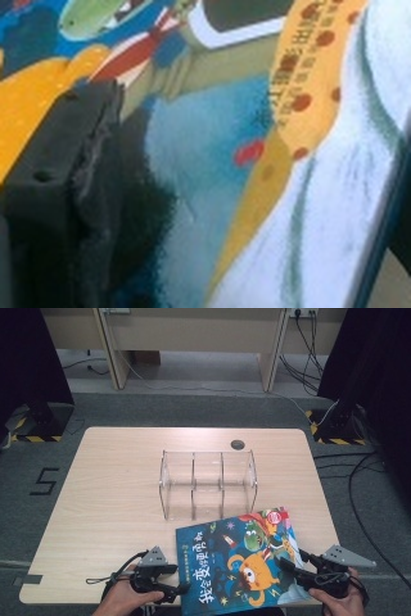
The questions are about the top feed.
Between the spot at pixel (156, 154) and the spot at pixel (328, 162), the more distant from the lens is the spot at pixel (156, 154).
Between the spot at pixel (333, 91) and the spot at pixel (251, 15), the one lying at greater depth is the spot at pixel (251, 15).
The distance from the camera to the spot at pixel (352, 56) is 4 in.
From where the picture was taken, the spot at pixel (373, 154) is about 3 in away.
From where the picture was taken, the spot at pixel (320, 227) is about 3 in away.
